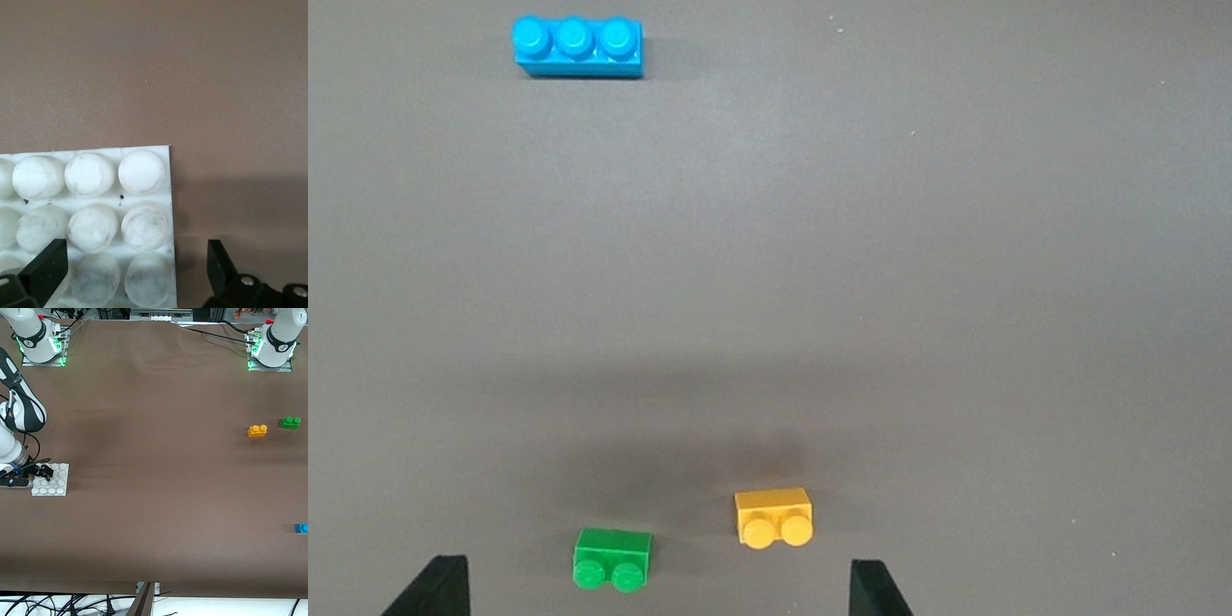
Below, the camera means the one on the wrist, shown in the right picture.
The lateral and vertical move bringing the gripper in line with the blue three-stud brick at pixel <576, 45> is 8.3 centimetres left and 24.2 centimetres up.
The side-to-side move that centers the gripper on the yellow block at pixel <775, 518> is 7.0 centimetres right.
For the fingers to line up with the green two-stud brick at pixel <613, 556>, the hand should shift 6.5 centimetres left.
